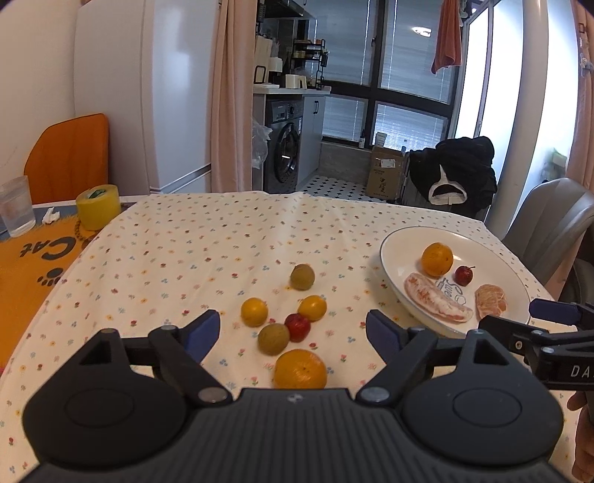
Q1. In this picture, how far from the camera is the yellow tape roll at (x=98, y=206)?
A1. About 35.0 cm

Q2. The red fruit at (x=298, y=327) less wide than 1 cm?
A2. No

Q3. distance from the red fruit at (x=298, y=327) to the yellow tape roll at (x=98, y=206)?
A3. About 35.7 cm

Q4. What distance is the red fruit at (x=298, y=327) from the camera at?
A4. About 22.9 cm

